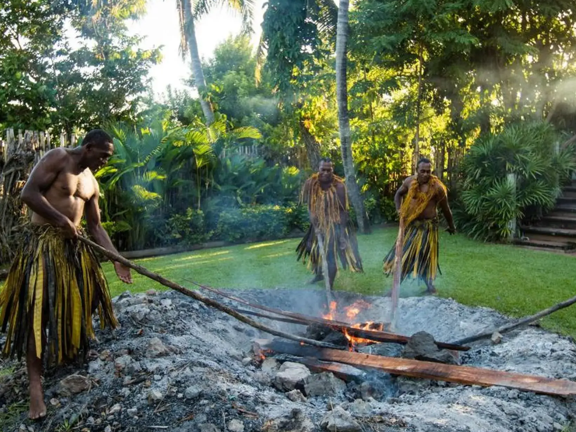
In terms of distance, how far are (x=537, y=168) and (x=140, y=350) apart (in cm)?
908

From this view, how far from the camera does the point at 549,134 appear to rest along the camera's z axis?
11461mm

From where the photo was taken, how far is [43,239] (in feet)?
11.7

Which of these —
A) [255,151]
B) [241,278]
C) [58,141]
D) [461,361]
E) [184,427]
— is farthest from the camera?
[255,151]

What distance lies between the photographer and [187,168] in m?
11.9

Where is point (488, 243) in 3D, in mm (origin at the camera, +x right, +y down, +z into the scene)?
(3735, 507, 10680)

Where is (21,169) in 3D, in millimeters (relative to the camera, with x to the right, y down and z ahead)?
(-4274, -752, 9244)

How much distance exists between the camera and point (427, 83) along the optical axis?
13104 mm

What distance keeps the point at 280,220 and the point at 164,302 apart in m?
7.05

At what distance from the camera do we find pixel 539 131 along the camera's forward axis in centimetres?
1130

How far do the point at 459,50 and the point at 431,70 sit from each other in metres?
1.01

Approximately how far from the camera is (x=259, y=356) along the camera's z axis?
4424 mm

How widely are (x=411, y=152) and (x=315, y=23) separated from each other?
495 cm

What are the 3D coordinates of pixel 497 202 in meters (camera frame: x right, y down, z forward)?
(3.89, -0.25, 10.67)

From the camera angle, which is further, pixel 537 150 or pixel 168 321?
pixel 537 150

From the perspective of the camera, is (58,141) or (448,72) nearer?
(58,141)

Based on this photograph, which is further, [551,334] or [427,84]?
[427,84]

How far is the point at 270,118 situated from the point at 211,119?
2794 mm

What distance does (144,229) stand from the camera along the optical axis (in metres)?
11.0

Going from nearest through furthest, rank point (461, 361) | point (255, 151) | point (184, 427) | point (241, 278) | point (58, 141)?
point (184, 427) < point (461, 361) < point (241, 278) < point (58, 141) < point (255, 151)

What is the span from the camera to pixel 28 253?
357 centimetres

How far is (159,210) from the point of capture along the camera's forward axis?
11307 mm

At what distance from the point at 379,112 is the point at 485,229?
16.9 feet
